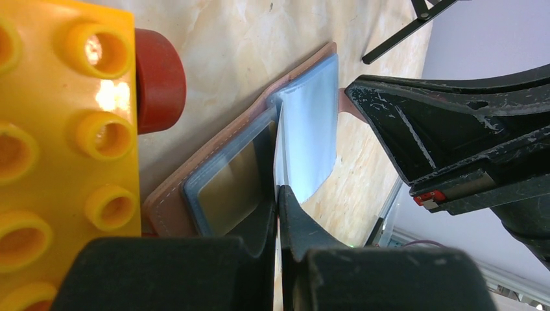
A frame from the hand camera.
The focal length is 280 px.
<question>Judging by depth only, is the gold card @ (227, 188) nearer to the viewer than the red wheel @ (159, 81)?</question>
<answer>No</answer>
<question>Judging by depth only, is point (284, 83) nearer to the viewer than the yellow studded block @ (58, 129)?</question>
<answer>No</answer>
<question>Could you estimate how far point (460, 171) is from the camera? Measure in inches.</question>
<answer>Somewhere near 6.2 in.</answer>
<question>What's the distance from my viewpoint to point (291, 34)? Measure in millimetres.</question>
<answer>It's about 148 mm away.</answer>
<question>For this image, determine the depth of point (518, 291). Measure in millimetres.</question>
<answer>Maybe 685 mm.</answer>
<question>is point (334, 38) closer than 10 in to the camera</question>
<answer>Yes</answer>
